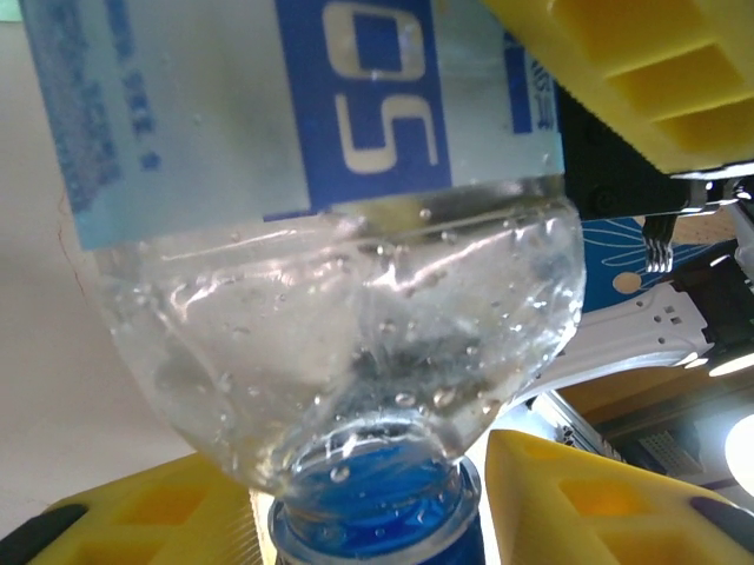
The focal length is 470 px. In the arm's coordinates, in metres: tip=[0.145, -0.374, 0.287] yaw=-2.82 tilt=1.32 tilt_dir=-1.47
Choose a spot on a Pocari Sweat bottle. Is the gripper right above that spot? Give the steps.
Pocari Sweat bottle: pixel (336, 271)
Where the gripper would land: below the picture
Gap right in the picture: about -0.042 m
Gap up in the picture: about -0.008 m (measured in the arm's xy plane; from this camera angle, the point appears above the landing spot)
Picture right, in the arm's axes = (cos(yaw), sin(yaw)) = (cos(-2.82), sin(-2.82)) = (-0.949, -0.316)
Picture up, in the arm's axes = (-sin(yaw), cos(yaw)) = (0.316, -0.949)
Move = gap right * picture right + gap up * picture up = -0.042 * (-0.949, -0.316) + (-0.008) * (0.316, -0.949) = (0.037, 0.021) m
Target = tip + move = (0.145, -0.374) + (0.037, 0.021) = (0.182, -0.353) m
Length of the move = sqrt(0.037^2 + 0.021^2) = 0.043 m
Lined up (within 0.02 m)? 0.043 >= 0.02, so no
